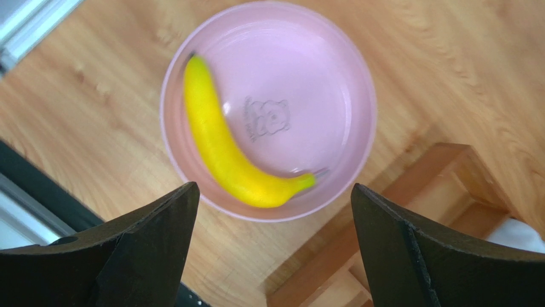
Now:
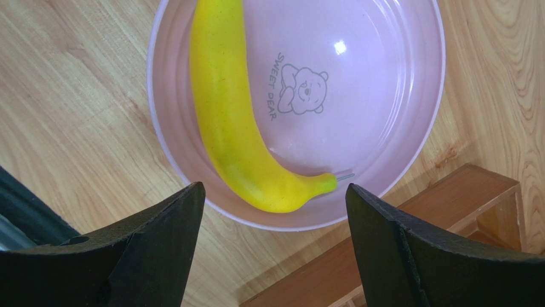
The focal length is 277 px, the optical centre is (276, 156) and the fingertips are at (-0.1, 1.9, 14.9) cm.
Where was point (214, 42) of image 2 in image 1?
[197, 100]
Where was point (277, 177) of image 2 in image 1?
[261, 180]
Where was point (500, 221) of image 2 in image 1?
[480, 185]
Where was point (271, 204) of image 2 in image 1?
[260, 200]
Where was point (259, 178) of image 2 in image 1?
[246, 181]
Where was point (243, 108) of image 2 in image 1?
[224, 136]
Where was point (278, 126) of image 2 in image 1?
[259, 145]
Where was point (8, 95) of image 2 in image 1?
[88, 162]
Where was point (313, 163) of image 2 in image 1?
[292, 167]
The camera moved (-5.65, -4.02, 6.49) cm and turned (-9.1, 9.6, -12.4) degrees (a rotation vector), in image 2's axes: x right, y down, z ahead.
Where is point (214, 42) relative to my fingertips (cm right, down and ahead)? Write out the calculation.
In image 1: (197, 100)
Lens distortion: small
With the camera's turn undone = (197, 100) rotated by (9.1, -9.6, 12.4) degrees = (159, 24)
Disparity in x = 159 - 214 = -55 px
Pixels from centre = 159 - 276 = -117 px
Depth = (focal length × move right - pixels from centre × move ahead) / disparity = (277 × (-5.65) - (-117) × 6.49) / (-55) = (-1565.05 - (-759.33)) / (-55) = -805.72 / (-55) = 14.6 cm
Right of the camera = (x - centre x) × depth / focal length = (214 - 276) × 14.6 / 277 = -3.3 cm
Down from the camera = (y - centre y) × depth / focal length = (42 - 156) × 14.6 / 277 = -6.0 cm
Offset = (right, down, depth) - fingertips = (-3.3, -6.0, 14.6) - (-0.1, 1.9, 14.9) = (-3.2, -7.9, -0.3) cm
Is that point where the fingertips would close? no
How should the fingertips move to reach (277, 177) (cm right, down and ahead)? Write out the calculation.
In image 1: (261, 180)
Lens distortion: small
With the camera's turn undone = (261, 180) rotated by (9.1, -9.6, 12.4) degrees = (214, 127)
Disparity in x = 214 - 277 = -63 px
Pixels from centre = 214 - 276 = -62 px
Depth = (focal length × move right - pixels from centre × move ahead) / disparity = (277 × (-5.65) - (-62) × 6.49) / (-63) = (-1565.05 - (-402.38)) / (-63) = -1162.67 / (-63) = 18.5 cm
Right of the camera = (x - centre x) × depth / focal length = (277 - 276) × 18.5 / 277 = 0.1 cm
Down from the camera = (y - centre y) × depth / focal length = (177 - 156) × 18.5 / 277 = 1.4 cm
Offset = (right, down, depth) - fingertips = (0.1, 1.4, 18.5) - (-0.1, 1.9, 14.9) = (0.2, -0.5, 3.6) cm
Is that point where the fingertips would close? no
